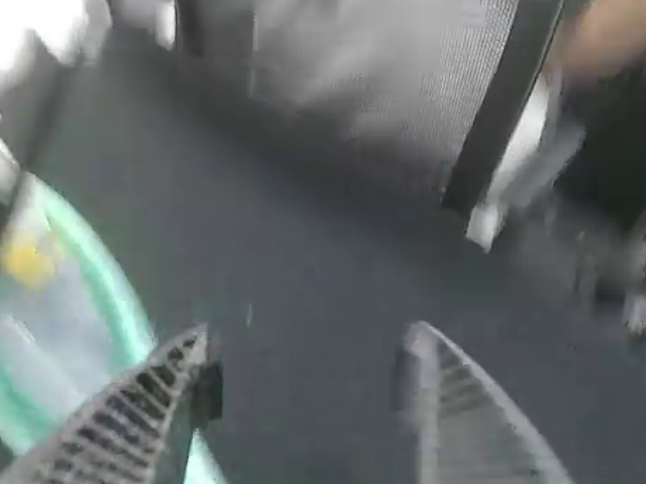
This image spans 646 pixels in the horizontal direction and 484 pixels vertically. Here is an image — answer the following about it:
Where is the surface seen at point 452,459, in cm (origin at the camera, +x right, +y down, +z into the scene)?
(1.9, 3.2, 9.5)

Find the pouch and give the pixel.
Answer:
(58, 325)

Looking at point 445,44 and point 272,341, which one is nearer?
point 272,341

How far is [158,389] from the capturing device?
10.8 centimetres

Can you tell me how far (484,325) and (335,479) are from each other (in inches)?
6.07

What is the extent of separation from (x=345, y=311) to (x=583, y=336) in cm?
16.4

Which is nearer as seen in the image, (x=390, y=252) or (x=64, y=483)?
(x=64, y=483)

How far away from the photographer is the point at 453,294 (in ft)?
1.487

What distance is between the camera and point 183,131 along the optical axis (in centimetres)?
52.1

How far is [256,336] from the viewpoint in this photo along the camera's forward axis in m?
0.401

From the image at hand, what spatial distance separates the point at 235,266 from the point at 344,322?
0.083 metres

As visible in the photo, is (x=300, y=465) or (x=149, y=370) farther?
(x=300, y=465)

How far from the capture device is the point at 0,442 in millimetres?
329

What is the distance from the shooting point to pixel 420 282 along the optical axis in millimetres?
456

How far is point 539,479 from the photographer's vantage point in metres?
0.092

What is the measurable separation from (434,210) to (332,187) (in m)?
0.081

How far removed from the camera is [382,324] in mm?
425

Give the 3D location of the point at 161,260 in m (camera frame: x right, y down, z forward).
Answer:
(-0.110, 0.013, 0.428)
